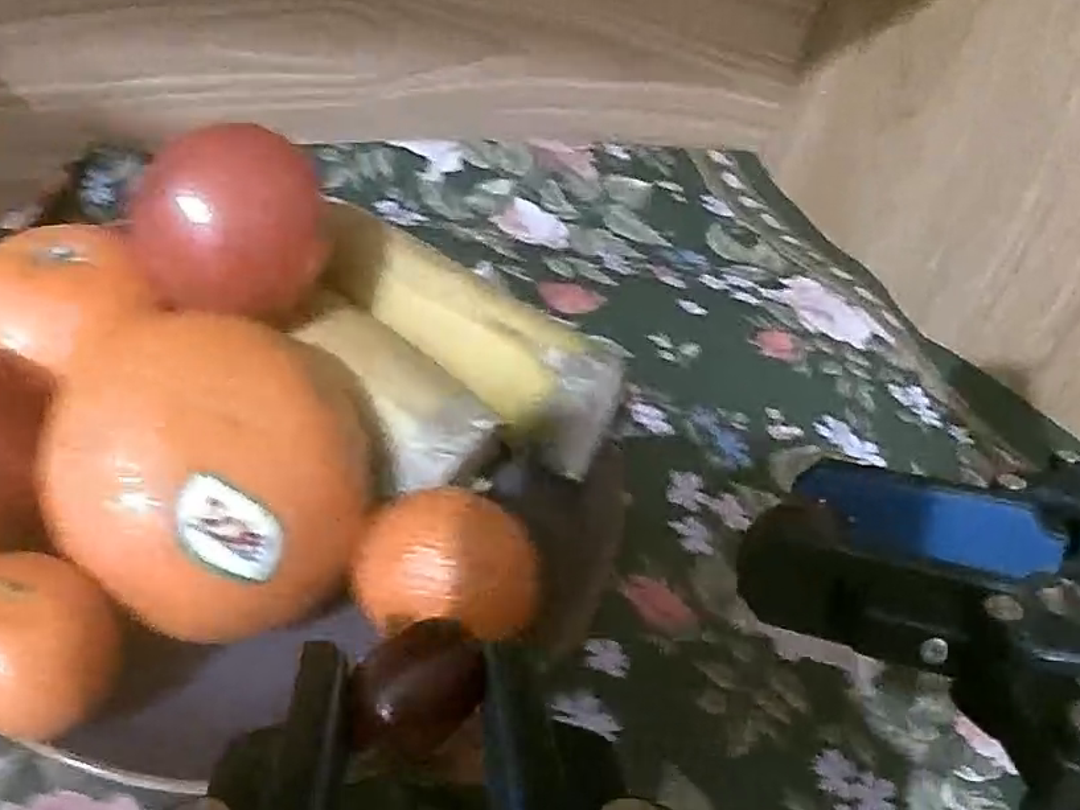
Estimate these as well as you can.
Vertical direction in the photo, the oval sticker to the brown plate at pixel 188,699: down.
Answer: to be horizontally centred in the photo, the brown plate at pixel 188,699 moves right.
the way the oval sticker has to move sideways to be horizontally centred in the shot: right.
